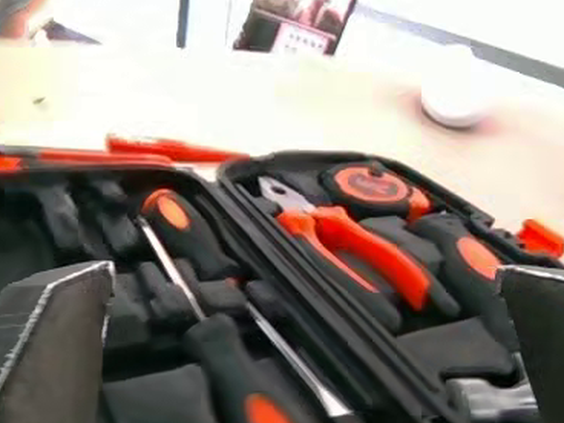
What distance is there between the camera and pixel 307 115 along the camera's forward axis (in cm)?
60.6

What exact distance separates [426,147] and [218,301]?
38.4 centimetres

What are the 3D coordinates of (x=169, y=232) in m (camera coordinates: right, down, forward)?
(-0.055, 0.010, 0.298)

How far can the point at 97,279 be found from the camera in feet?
0.33

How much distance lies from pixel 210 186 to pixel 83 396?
0.26m

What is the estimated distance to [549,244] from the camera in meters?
0.35

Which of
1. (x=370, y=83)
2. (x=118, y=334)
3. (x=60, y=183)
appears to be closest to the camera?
(x=118, y=334)

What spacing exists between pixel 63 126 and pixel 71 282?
413 mm

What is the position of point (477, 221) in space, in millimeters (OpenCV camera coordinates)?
(114, 6, 355)

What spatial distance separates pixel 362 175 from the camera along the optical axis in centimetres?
39.2

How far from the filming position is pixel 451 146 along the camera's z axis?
600 mm

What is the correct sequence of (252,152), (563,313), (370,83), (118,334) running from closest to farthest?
(563,313), (118,334), (252,152), (370,83)

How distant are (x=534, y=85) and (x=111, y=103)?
2.391 ft

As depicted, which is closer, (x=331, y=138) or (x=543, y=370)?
(x=543, y=370)

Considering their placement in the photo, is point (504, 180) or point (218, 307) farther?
point (504, 180)

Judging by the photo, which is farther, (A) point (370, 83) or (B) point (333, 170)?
(A) point (370, 83)

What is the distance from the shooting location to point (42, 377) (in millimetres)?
70

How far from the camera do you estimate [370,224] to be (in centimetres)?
33.7

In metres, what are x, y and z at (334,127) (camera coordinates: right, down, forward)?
(0.051, -0.080, 0.590)

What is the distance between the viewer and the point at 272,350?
0.796 feet

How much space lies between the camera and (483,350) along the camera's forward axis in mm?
249

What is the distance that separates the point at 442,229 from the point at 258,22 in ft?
3.36

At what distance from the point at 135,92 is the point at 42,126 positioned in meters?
0.13
